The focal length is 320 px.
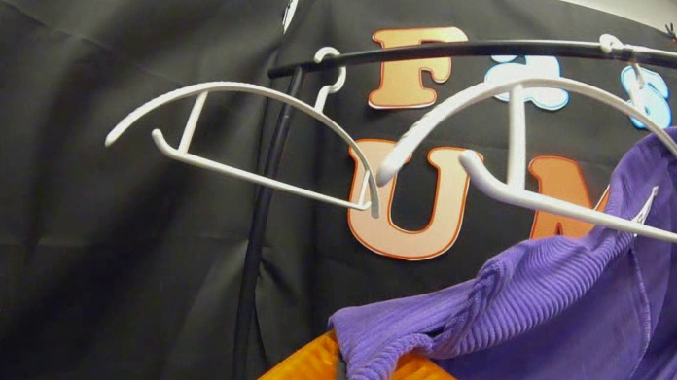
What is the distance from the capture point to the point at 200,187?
26.59 inches

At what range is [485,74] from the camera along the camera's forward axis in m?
0.725

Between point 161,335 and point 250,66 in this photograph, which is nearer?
point 161,335

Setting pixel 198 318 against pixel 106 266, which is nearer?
pixel 106 266

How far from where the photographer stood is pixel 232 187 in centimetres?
77.7

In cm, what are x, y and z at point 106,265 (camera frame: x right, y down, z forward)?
(-44.5, 16.6, 45.5)

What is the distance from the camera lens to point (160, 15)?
478 millimetres

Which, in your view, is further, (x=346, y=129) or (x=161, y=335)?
(x=346, y=129)

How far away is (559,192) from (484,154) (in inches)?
8.53

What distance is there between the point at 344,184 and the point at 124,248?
22.63 inches

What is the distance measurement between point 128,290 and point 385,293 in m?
0.594

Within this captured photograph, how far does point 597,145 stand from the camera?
580 mm

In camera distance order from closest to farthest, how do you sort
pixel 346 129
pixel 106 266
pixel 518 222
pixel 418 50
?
pixel 418 50
pixel 106 266
pixel 518 222
pixel 346 129

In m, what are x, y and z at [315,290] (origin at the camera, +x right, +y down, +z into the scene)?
(-0.066, 0.314, 0.819)

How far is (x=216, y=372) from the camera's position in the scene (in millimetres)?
653

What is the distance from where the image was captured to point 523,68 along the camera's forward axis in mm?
691

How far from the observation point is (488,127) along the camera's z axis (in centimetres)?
69.1

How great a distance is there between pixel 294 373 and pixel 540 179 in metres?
0.728

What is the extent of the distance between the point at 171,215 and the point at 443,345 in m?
0.635

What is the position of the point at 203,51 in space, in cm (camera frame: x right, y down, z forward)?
(-33.1, -37.3, 62.8)

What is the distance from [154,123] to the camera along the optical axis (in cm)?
53.6

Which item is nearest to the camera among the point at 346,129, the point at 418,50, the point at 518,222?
the point at 418,50

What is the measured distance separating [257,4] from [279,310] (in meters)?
1.027
